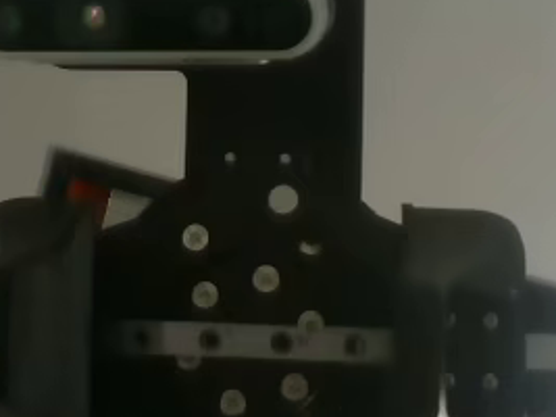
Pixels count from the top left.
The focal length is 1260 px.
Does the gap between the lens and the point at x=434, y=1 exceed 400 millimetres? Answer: Yes
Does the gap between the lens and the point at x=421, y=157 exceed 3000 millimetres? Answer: No
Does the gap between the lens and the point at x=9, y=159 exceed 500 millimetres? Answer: Yes
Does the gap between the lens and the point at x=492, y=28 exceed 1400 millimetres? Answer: No
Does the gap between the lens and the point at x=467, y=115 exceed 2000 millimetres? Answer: No
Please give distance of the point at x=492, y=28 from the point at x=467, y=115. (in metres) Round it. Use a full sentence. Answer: distance from the point at x=492, y=28 to the point at x=467, y=115 is roughly 0.07 metres
